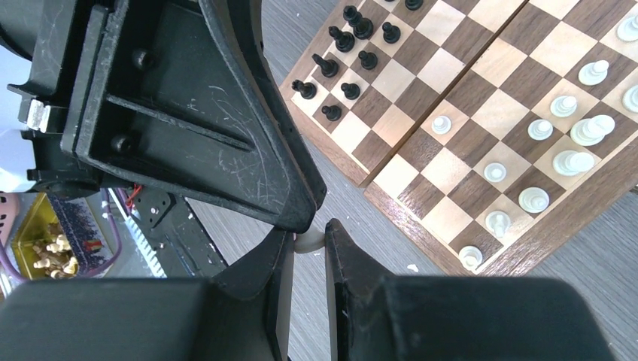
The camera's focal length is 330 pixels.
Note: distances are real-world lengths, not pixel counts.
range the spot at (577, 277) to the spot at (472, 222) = 9.2 cm.
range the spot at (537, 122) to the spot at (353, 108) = 15.3 cm.
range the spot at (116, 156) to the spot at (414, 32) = 26.9 cm.
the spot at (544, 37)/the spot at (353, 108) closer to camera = The spot at (544, 37).
